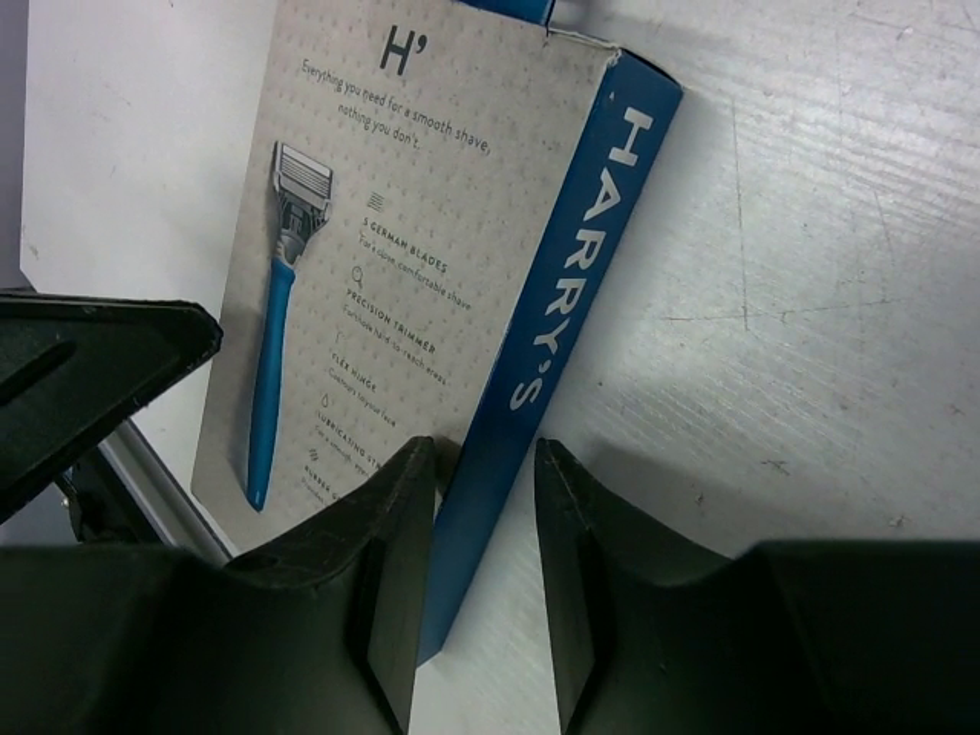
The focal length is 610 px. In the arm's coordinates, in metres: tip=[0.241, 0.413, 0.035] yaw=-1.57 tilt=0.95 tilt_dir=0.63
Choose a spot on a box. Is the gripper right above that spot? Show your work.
Box: pixel (487, 144)
Where the gripper would land: (475, 441)
Gap right in the picture ≈ 0.010 m
Gap up in the picture ≈ 0.068 m
Picture right, in the arm's axes = (cos(yaw), sin(yaw)) = (cos(-1.57), sin(-1.57)) = (0.001, -1.000)
Picture up, in the arm's axes = (-sin(yaw), cos(yaw)) = (1.000, 0.001)
Move = gap right * picture right + gap up * picture up = 0.010 * (0.001, -1.000) + 0.068 * (1.000, 0.001) = (0.068, -0.010) m
New position = tip + move = (0.241, 0.413) + (0.068, -0.010) = (0.309, 0.403) m
Distance to move = sqrt(0.068^2 + (-0.010)^2) = 0.069 m
Lined up (within 0.02 m)? 0.069 >= 0.02, so no
